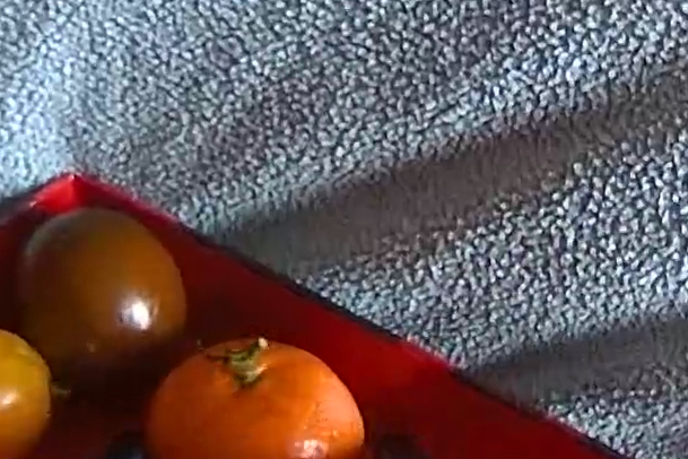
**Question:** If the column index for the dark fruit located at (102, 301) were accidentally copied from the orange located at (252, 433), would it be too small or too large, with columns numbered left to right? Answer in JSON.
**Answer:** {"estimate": "too large"}

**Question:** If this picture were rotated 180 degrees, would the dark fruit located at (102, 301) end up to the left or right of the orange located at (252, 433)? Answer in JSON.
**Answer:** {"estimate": "right"}

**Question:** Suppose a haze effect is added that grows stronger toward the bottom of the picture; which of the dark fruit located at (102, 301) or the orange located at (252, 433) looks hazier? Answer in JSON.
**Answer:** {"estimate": "the orange"}

